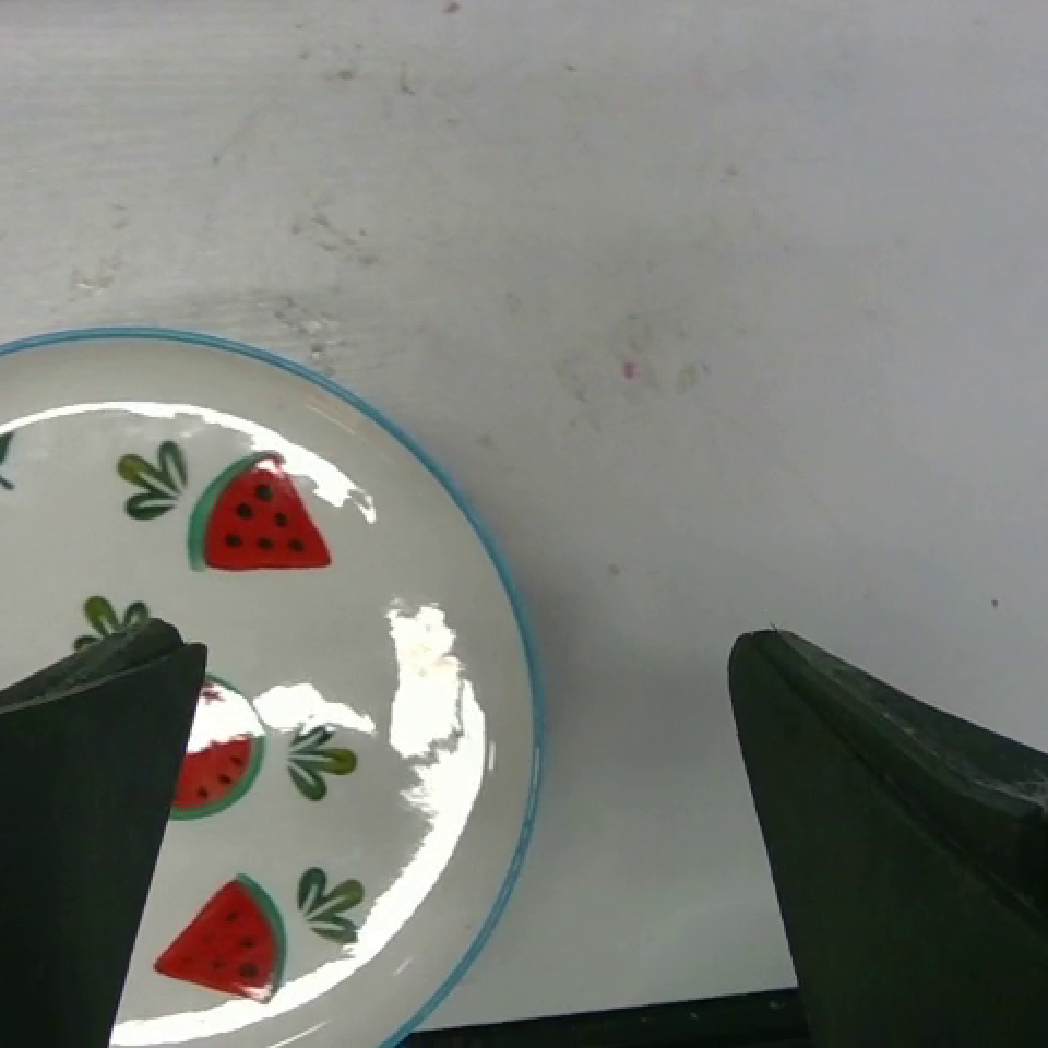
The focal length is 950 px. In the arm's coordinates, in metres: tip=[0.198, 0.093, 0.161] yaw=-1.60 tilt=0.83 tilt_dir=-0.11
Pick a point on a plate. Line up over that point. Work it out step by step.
Plate: at (121, 474)
Spot straight below the gripper: (429, 578)
Offset right in the picture ≈ -0.079 m
Offset up in the picture ≈ 0.026 m
Picture right, in the arm's axes = (cos(yaw), sin(yaw)) = (cos(-1.60), sin(-1.60)) = (-0.029, -1.000)
Picture up, in the arm's axes = (-sin(yaw), cos(yaw)) = (1.000, -0.029)
Move = offset right · picture right + offset up · picture up = -0.079 · (-0.029, -1.000) + 0.026 · (1.000, -0.029) = (0.028, 0.078) m
New position = tip + move = (0.198, 0.093) + (0.028, 0.078) = (0.226, 0.171) m
Length of the move = √(0.028² + 0.078²) = 0.083 m
Lined up already (within 0.02 m)? 0.083 ≥ 0.02, so no
